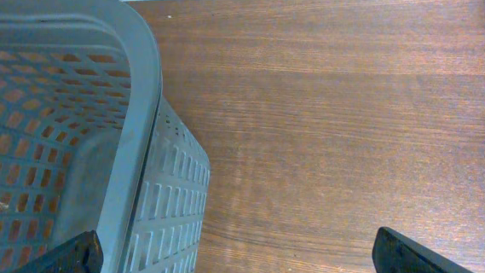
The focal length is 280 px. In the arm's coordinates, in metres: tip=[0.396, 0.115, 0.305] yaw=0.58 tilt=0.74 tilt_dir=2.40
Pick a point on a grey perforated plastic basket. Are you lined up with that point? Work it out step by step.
Grey perforated plastic basket: pixel (88, 159)
Spot straight below the gripper: (285, 225)
Error right in the picture ~ -0.316 m
Error up in the picture ~ 0.098 m
Picture right, in the arm's axes = (cos(yaw), sin(yaw)) = (cos(0.58), sin(0.58)) = (0.836, 0.548)
Picture up, in the arm's axes = (-sin(yaw), cos(yaw)) = (-0.548, 0.836)
Move = error right * picture right + error up * picture up = -0.316 * (0.836, 0.548) + 0.098 * (-0.548, 0.836) = (-0.318, -0.091) m
Target = tip + move = (0.396, 0.115) + (-0.318, -0.091) = (0.078, 0.024) m
Length of the move = sqrt((-0.318)**2 + (-0.091)**2) = 0.331 m
Lined up (within 0.02 m)? 0.331 >= 0.02, so no
